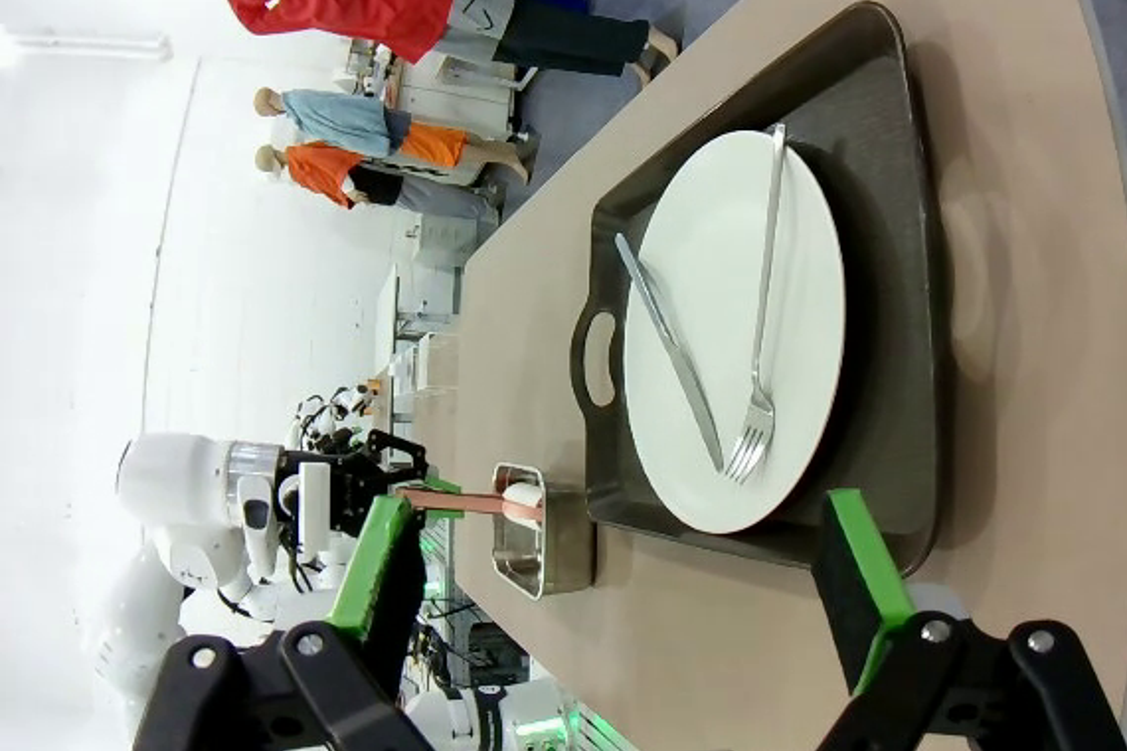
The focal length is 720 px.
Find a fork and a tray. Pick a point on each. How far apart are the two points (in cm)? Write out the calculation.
Fork: at (758, 427), depth ≈ 42.4 cm
Tray: at (841, 89), depth ≈ 40.0 cm
Difference across the image ≈ 20.8 cm
Depth difference = 42.4 - 40.0 = 2.4 cm
Straight-line distance = sqrt(difference across the image^2 + depth difference^2) = sqrt(20.8^2 + 2.4^2) = 20.9 cm
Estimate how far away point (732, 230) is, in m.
0.47
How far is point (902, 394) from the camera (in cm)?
34.0
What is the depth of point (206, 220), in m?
3.99
